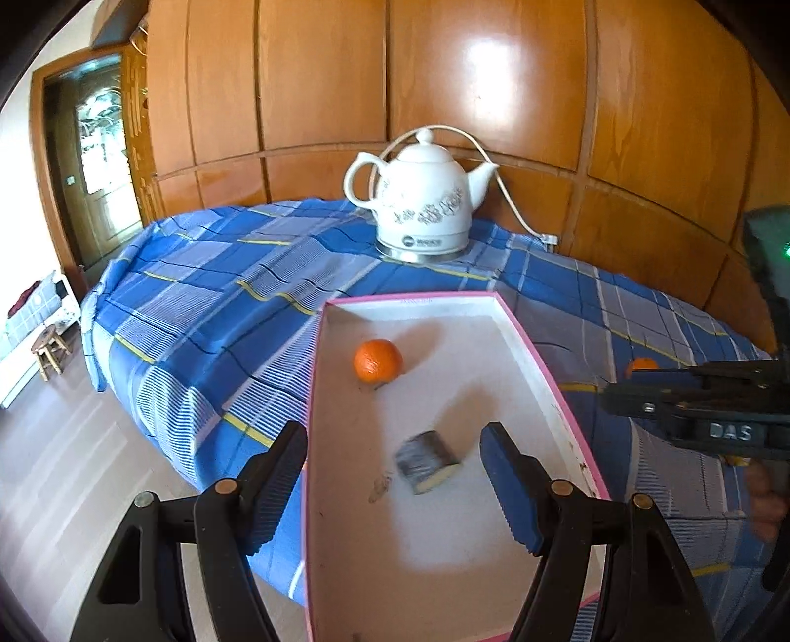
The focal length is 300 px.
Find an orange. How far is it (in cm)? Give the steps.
Position in the image: (378, 361)
Edge pixels: (354, 370), (400, 352)
Apparent size = sqrt((400 - 354)^2 + (370 - 352)^2) = 49 px
Actual size ≈ 4.0 cm
Depth = focal length * actual size / apparent size = 300 * 4.0 / 49 = 24.5 cm
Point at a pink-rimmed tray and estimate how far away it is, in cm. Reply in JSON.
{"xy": [533, 356], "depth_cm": 24.5}
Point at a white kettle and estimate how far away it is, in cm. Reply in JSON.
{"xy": [422, 210], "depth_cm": 38.6}
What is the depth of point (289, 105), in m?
0.537
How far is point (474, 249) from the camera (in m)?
0.479
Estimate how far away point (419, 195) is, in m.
0.378
